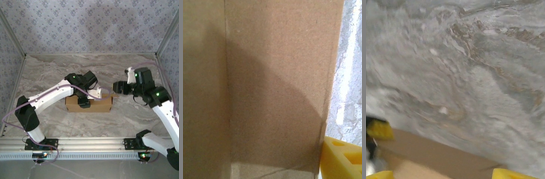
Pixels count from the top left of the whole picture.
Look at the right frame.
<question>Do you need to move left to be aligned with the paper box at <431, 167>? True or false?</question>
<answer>True</answer>
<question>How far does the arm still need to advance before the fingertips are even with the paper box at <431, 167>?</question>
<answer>0.098 meters</answer>
